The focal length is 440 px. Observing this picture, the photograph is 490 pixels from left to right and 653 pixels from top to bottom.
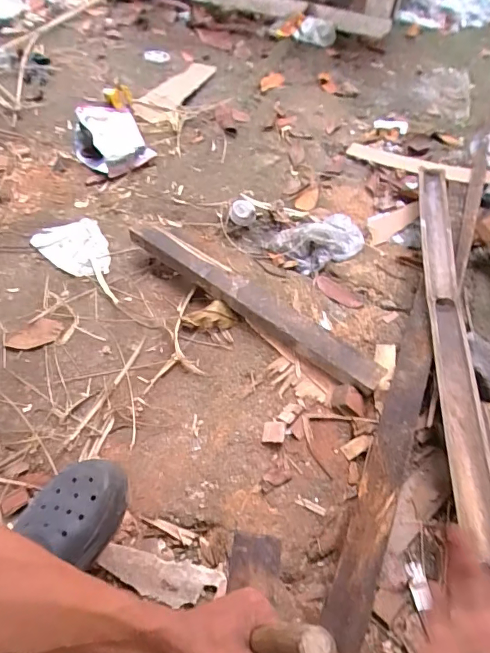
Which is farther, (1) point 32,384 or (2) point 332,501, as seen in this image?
(1) point 32,384

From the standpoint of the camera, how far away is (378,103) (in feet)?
5.549

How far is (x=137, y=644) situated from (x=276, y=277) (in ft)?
2.645

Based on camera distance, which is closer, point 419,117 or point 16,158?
point 16,158

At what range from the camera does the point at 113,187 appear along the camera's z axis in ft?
4.149

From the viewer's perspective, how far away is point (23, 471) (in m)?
0.756

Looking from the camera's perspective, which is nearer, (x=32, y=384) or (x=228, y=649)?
(x=228, y=649)

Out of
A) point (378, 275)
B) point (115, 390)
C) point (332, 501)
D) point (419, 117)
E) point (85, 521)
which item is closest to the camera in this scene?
point (85, 521)

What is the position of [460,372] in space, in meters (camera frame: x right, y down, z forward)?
(0.396, 0.085, 0.814)

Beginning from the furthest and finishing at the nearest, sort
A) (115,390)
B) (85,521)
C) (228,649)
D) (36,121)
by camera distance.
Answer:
1. (36,121)
2. (115,390)
3. (85,521)
4. (228,649)

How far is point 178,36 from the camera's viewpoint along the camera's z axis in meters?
2.198

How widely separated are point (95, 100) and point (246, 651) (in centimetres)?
166.0

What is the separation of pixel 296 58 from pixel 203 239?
127.8cm

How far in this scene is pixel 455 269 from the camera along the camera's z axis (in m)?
0.992

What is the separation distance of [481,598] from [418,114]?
5.517ft

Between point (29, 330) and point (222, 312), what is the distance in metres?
0.406

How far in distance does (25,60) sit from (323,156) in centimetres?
114.1

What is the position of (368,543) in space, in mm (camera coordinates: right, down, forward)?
(177, 311, 635)

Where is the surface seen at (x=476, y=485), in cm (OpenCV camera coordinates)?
(36.1, 24.7, 69.1)

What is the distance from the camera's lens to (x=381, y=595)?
0.660m

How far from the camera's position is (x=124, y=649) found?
0.357 m

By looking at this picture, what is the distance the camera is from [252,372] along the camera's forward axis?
88.9 centimetres

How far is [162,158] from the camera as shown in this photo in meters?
1.346
